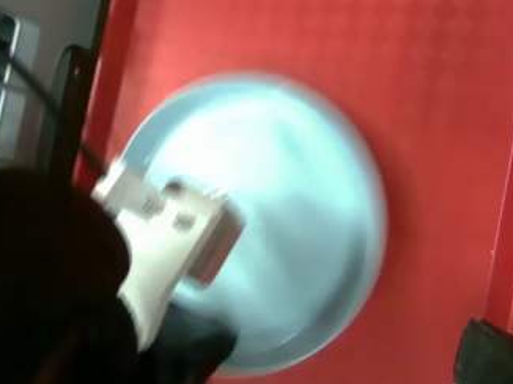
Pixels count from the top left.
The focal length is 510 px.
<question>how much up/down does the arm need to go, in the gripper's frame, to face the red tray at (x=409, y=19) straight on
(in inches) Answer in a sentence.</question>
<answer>The gripper-frame vertical offset from the gripper line to the red tray at (x=409, y=19) comes out to 0.7 inches up.</answer>
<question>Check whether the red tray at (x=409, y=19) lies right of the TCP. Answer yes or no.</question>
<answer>Yes</answer>
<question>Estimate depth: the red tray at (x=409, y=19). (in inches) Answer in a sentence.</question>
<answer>The distance from the camera to the red tray at (x=409, y=19) is 12.2 inches.</answer>
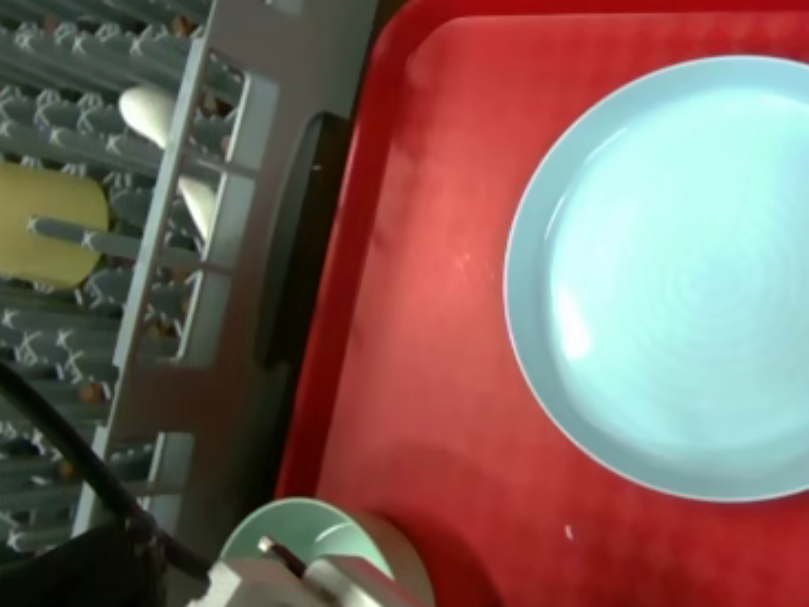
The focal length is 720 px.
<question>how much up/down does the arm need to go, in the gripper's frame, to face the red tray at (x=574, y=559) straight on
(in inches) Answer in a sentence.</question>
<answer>The gripper-frame vertical offset from the gripper line to the red tray at (x=574, y=559) comes out to 6.9 inches down.</answer>
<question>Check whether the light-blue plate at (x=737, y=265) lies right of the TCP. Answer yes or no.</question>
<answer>Yes</answer>
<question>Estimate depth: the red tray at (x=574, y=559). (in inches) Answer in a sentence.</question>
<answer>The distance from the camera to the red tray at (x=574, y=559) is 12.7 inches.</answer>
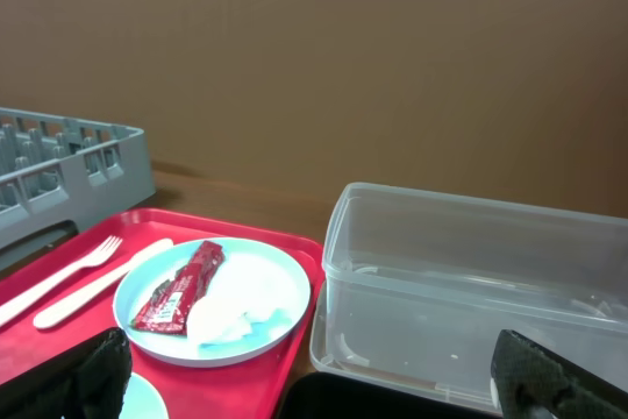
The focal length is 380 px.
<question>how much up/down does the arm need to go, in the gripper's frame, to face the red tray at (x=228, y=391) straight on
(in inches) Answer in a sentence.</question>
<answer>The gripper-frame vertical offset from the gripper line to the red tray at (x=228, y=391) comes out to 6.9 inches down.</answer>
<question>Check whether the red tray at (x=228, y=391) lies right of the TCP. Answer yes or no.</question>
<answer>No</answer>
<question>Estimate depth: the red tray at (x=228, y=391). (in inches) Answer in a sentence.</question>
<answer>The distance from the camera to the red tray at (x=228, y=391) is 11.3 inches.</answer>
